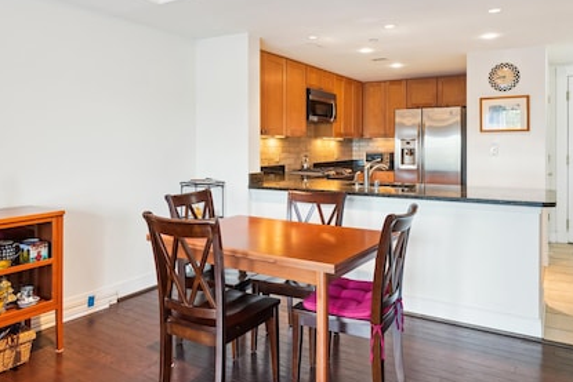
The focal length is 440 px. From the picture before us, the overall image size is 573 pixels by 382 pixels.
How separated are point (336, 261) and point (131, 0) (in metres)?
2.38

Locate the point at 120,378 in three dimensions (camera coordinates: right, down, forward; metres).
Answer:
(-0.89, 1.00, 2.52)

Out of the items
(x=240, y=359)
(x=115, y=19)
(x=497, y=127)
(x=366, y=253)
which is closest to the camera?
(x=366, y=253)

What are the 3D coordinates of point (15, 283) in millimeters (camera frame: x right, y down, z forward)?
(-1686, 568, 2884)

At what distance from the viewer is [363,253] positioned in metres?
2.15

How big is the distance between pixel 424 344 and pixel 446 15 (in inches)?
94.1

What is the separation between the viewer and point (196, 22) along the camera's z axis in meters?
3.61

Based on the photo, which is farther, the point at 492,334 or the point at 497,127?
the point at 497,127

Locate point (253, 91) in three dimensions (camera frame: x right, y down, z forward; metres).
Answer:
(-0.30, -0.92, 4.05)

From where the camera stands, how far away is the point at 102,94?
3446 mm

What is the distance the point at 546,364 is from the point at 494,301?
1.83 feet

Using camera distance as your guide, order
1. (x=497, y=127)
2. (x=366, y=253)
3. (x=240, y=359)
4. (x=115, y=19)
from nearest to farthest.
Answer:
1. (x=366, y=253)
2. (x=240, y=359)
3. (x=115, y=19)
4. (x=497, y=127)

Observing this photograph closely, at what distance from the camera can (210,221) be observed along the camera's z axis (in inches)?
75.6

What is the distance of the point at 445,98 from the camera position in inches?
233

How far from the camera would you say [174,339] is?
2.94 meters

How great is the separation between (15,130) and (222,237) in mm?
1629

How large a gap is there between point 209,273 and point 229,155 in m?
1.57

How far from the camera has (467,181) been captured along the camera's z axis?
16.2 ft

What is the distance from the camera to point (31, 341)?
2.70 metres

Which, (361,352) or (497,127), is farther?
(497,127)

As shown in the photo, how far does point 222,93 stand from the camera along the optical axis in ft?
13.5

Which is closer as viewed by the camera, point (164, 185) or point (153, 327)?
point (153, 327)

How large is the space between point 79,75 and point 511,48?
408 centimetres
